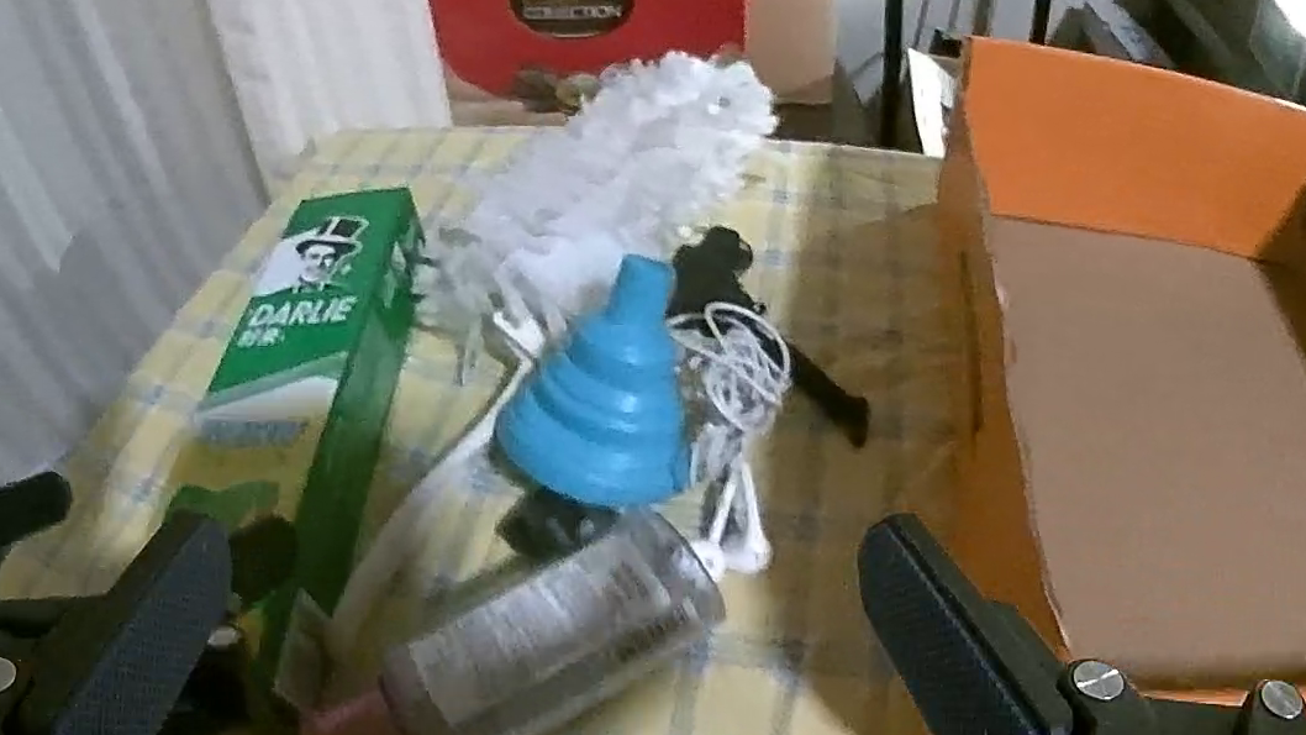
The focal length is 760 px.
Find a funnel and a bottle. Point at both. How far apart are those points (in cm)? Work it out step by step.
Funnel: pixel (595, 430), depth: about 23.1 cm
Bottle: pixel (588, 625), depth: about 19.0 cm
Gap in the image plane: about 4.7 cm
Depth gap = 23.1 - 19.0 = 4.1 cm
Straight-line distance = sqrt(gap in the image plane^2 + depth gap^2) = sqrt(4.7^2 + 4.1^2) = 6.2 cm
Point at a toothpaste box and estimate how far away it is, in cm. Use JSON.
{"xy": [293, 413], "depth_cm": 24.7}
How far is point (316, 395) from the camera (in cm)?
25.1
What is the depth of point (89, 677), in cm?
6.2
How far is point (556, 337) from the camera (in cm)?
27.9
